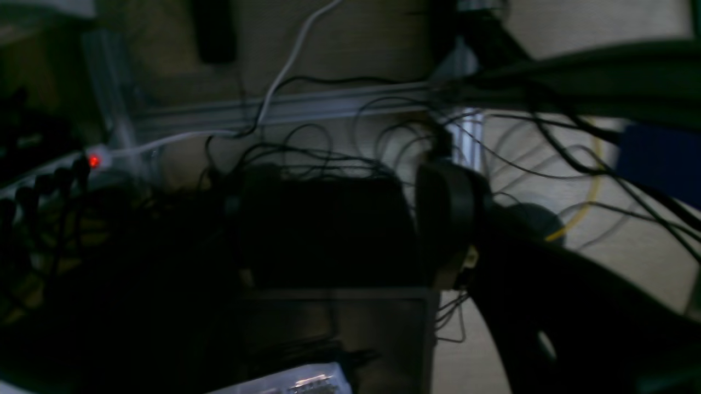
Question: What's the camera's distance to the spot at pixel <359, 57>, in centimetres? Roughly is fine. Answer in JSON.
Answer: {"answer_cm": 40}

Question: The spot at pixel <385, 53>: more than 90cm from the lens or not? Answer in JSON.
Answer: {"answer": false}

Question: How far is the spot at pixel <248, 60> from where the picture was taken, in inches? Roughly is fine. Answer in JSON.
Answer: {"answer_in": 16}

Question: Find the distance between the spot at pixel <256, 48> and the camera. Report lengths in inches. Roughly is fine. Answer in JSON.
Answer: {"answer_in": 16}

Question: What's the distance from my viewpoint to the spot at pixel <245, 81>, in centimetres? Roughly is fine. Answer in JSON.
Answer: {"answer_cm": 42}

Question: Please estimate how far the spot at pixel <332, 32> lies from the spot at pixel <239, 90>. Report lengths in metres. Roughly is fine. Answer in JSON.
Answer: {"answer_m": 0.15}

